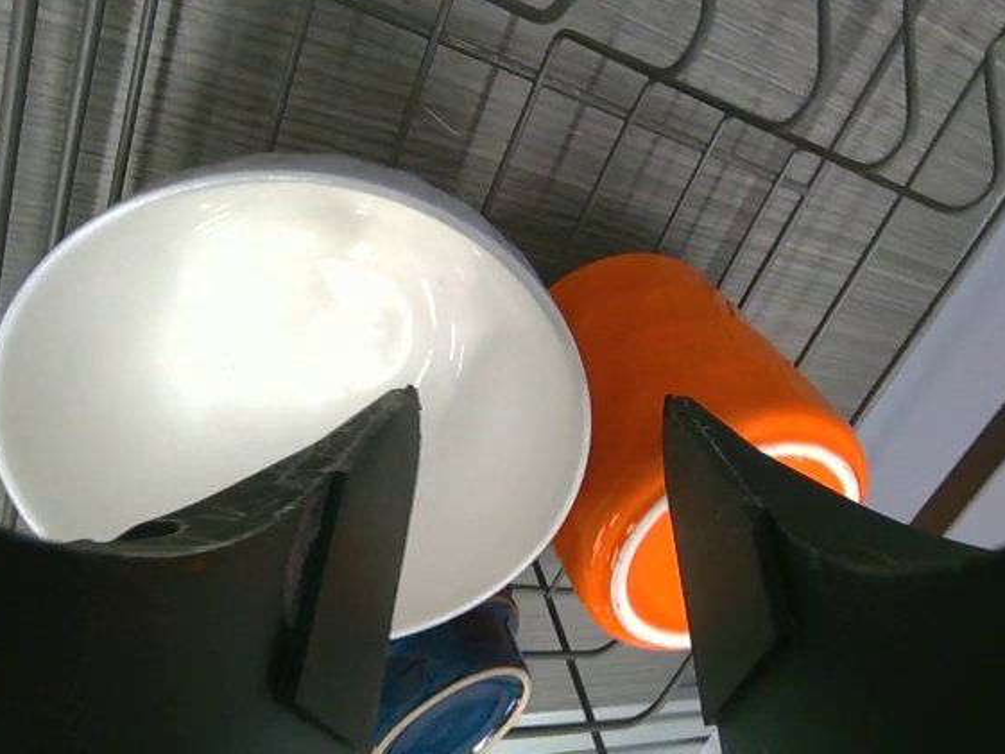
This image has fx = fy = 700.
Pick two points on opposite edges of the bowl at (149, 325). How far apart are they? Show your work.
True size: about 11.1 cm
Edge pixels: (14, 297), (584, 455)
Size in pixels = sqrt((584 - 14)^2 + (455 - 297)^2) = 591 px
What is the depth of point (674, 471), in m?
0.133
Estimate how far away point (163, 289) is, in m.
0.154
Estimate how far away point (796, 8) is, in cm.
22.5
